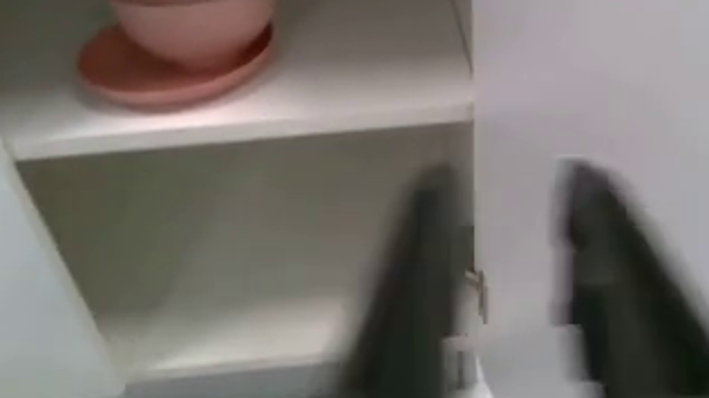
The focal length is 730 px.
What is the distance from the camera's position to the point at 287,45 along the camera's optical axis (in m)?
0.663

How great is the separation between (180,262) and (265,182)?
14.2 cm

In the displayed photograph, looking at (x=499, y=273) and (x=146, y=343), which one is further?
(x=146, y=343)

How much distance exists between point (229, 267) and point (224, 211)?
0.088m

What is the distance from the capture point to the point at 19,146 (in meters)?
0.605

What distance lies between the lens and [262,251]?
2.823ft

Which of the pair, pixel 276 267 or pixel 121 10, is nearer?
pixel 121 10

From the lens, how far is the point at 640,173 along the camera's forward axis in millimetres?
308

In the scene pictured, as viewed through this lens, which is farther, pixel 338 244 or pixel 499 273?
pixel 338 244

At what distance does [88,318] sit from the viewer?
69.8 centimetres

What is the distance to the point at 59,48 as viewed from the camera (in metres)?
0.702

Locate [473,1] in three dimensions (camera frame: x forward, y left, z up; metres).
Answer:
(0.521, -0.086, 0.141)

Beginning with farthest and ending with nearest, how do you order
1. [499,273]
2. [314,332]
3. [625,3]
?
[314,332], [499,273], [625,3]

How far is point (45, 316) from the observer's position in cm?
68.8

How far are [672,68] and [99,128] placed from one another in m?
0.465

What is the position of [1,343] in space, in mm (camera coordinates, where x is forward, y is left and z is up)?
(709, 309, -129)

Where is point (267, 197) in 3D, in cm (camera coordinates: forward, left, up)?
(91.9, 10.1, 0.0)

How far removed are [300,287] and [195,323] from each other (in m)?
0.114

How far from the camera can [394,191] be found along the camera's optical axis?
0.883 meters

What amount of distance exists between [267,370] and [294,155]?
0.295 meters

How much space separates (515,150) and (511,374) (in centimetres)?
22.7

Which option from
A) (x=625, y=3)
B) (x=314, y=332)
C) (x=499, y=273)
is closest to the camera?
(x=625, y=3)

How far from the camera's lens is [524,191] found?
482 mm
